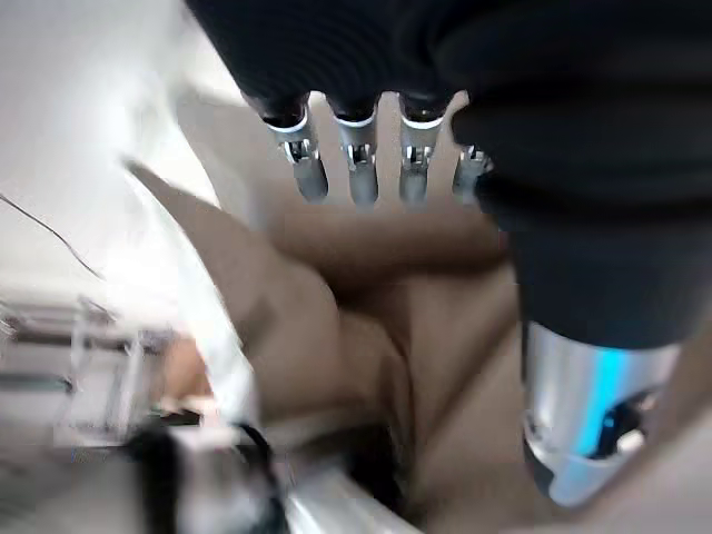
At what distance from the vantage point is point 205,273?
0.201 metres

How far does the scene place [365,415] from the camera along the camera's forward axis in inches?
7.79

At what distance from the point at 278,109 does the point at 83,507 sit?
0.133 meters

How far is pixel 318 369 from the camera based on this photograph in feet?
0.688

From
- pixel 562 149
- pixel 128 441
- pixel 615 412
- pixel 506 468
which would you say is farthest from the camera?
pixel 506 468

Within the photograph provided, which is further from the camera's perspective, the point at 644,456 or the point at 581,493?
the point at 644,456

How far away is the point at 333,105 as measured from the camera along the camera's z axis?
12.2 centimetres

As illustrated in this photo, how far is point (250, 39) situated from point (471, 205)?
20.8cm

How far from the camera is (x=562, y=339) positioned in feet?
0.224

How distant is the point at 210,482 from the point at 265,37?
13.1 centimetres

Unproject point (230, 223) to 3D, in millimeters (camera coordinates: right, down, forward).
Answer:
(-87, -42, 228)

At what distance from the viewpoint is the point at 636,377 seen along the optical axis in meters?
0.065

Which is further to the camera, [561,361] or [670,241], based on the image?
[561,361]

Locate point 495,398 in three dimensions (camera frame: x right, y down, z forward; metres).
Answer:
(0.071, 0.060, 0.187)

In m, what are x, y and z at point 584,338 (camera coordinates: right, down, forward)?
(0.041, 0.010, 0.065)

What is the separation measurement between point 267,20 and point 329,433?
160mm

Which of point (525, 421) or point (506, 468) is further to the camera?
point (506, 468)

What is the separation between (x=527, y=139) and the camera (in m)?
0.053

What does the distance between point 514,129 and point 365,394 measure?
19.2 centimetres

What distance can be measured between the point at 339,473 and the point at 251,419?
0.165ft

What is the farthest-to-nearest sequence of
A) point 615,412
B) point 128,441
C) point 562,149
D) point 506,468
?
point 506,468 > point 128,441 > point 615,412 > point 562,149

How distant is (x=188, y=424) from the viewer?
16.4 centimetres

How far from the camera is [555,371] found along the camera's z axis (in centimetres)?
7.3
